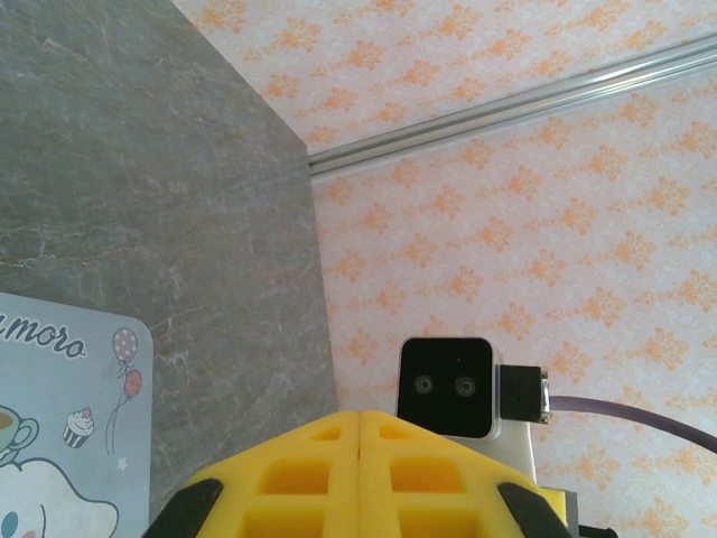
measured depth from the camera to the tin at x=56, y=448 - 18 cm
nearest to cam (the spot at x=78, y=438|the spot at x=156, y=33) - the spot at x=78, y=438
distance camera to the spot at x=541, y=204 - 69 cm
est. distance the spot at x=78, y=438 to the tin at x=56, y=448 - 1 cm
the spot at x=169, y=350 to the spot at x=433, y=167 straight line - 55 cm
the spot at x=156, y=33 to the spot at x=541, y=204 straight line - 57 cm
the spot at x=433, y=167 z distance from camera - 76 cm
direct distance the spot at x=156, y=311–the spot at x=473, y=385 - 27 cm
